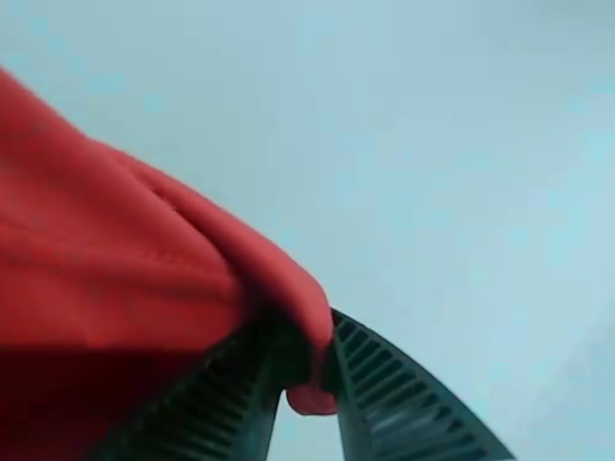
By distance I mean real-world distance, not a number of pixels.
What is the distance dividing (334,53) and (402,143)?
4.51 inches

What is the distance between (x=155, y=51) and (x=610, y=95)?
47.6 centimetres

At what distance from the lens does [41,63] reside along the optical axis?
0.49 m

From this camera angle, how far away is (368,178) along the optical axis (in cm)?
51.9

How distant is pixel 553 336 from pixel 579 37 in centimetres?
33.4

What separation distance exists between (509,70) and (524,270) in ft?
0.71

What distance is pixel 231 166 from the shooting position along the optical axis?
50.4 cm

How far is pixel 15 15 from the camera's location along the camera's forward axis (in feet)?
1.57

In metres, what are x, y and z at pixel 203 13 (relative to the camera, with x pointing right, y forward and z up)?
(-0.100, 0.522, 0.208)

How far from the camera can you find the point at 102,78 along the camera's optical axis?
1.652 ft

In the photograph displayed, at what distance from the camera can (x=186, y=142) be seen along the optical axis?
0.50 metres

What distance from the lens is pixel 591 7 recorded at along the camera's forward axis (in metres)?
0.60

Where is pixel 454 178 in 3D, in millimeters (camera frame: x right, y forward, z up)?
(145, 531, 51)

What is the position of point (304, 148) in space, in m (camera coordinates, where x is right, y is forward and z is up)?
(-0.003, 0.518, 0.078)

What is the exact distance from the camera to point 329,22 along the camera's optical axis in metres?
0.55

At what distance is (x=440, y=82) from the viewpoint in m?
0.56

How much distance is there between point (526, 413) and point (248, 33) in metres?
0.44

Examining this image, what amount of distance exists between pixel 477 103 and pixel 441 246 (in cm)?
16.1
